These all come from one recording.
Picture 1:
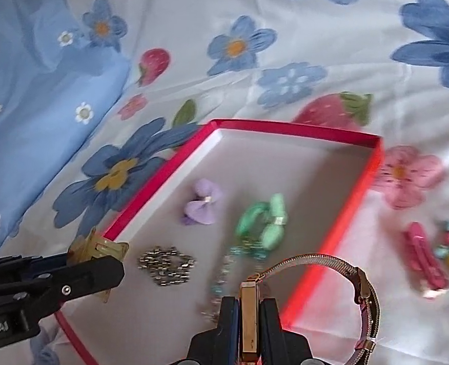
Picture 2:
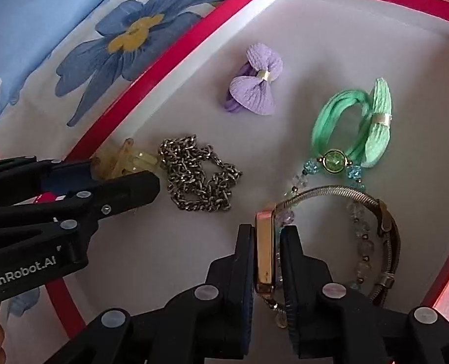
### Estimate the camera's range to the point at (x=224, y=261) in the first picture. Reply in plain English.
I'd say 25.4 centimeters.

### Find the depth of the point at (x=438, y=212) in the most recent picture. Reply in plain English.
Roughly 10.9 centimeters.

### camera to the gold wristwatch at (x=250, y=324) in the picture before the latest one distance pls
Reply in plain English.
Close to 10.4 centimeters.

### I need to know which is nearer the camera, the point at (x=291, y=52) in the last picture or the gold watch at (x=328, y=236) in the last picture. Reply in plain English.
It looks like the gold watch at (x=328, y=236) in the last picture is nearer.

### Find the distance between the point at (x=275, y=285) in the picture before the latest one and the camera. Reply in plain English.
21.0 centimeters, roughly.

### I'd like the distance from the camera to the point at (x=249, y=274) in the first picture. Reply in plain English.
Approximately 23.3 centimeters.

